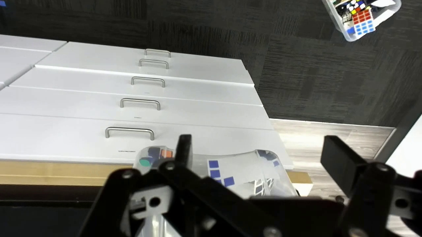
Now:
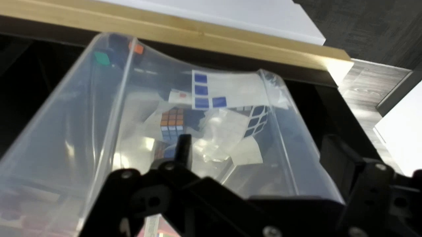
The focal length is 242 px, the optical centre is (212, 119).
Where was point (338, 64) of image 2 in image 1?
[303, 186]
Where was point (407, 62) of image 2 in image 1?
[388, 121]
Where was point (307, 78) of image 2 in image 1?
hidden
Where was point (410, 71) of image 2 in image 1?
[394, 128]
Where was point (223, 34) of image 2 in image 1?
hidden
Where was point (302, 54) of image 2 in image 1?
hidden
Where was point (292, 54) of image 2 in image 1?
hidden
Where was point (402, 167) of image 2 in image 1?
hidden
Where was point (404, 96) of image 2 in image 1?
[394, 150]
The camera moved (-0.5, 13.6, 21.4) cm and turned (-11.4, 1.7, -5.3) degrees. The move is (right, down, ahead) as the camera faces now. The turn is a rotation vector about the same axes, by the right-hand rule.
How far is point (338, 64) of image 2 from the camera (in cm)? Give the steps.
Same point in image 1: (303, 186)
Lens distortion: small
Corrected for the turn = (303, 186) rotated by (11.4, -1.7, 5.3) degrees = (288, 143)
Disparity in y = 143 - 64 = 79 px
Pixels from centre = 143 - 119 = 24 px
Depth = (focal length * move down - pixels from centre * move ahead) / disparity = (242 * 13.6 - 24 * 21.4) / 79 = (3291.2 - 513.6) / 79 = 2777.6 / 79 = 35.2 cm
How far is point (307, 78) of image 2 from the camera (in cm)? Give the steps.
Same point in image 1: hidden, so can't triangulate
Depth by eye ≈ 32.5 cm
